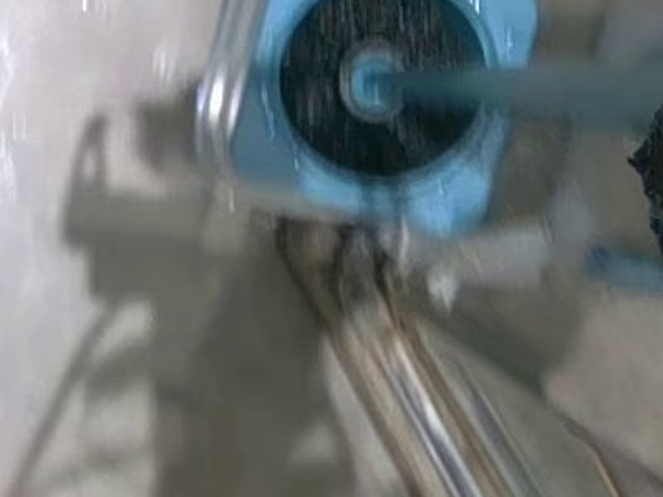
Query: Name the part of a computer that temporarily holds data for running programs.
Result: RAM
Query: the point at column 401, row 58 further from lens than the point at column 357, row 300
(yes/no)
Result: No
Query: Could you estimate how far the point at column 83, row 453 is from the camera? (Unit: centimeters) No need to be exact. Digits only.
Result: 57
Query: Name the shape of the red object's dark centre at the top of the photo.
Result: It's round, but the object is blue, not red.
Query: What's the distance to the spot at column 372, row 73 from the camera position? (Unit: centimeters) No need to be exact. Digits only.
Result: 39
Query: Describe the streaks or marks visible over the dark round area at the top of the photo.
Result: Thin, pale vertical streaks run across the dark round area.
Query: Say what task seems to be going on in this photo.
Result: The task isn't clear because the view is blurred, but a blue object with a dark round centre is being viewed up close near some metal parts.
